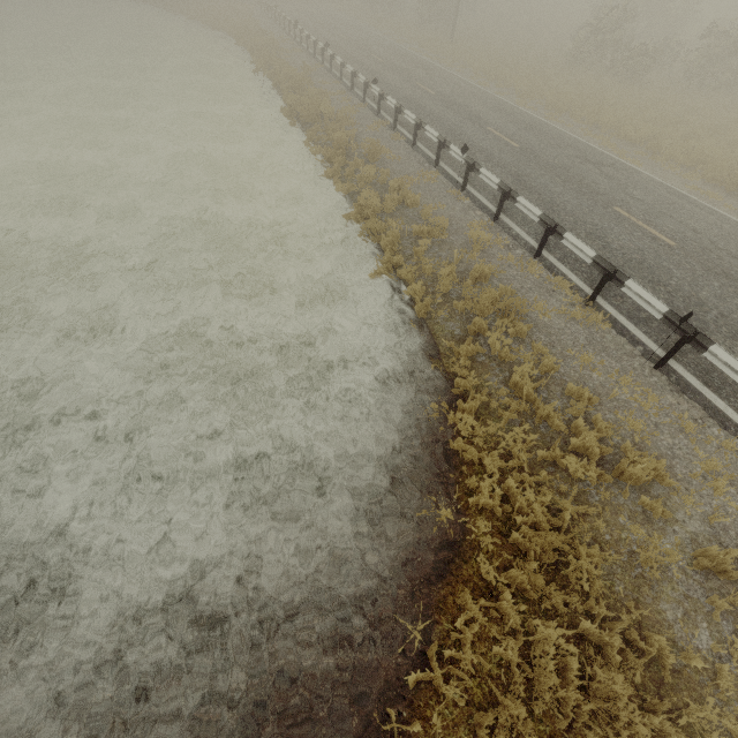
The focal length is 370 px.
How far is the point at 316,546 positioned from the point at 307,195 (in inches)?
453

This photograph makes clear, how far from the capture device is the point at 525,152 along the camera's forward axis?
46.3 ft

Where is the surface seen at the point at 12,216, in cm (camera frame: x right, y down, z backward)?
(-1074, -460, -1110)

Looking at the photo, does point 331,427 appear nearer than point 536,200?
Yes

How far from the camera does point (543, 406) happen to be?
6.36 m

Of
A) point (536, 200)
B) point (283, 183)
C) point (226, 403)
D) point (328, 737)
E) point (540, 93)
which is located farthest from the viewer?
point (540, 93)

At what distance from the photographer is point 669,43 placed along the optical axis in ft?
82.1

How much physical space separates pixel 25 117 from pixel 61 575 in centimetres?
2167

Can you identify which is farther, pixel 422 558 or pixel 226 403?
pixel 226 403

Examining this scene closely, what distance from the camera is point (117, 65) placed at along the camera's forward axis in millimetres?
23359

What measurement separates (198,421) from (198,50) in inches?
1279

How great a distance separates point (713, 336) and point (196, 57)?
33.3 meters

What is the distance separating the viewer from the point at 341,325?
844 cm

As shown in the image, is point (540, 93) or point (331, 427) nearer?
point (331, 427)

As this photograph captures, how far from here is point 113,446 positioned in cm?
623

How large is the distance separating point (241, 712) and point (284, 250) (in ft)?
31.8

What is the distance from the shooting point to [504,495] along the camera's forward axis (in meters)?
5.76

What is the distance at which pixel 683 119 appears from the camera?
17.8 m

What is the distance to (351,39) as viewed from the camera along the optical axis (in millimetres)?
27750

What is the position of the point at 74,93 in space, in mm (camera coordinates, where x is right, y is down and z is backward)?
(-15332, -14312, -19203)

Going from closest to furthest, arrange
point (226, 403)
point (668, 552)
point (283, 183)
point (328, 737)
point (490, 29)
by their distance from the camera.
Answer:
point (328, 737) → point (668, 552) → point (226, 403) → point (283, 183) → point (490, 29)
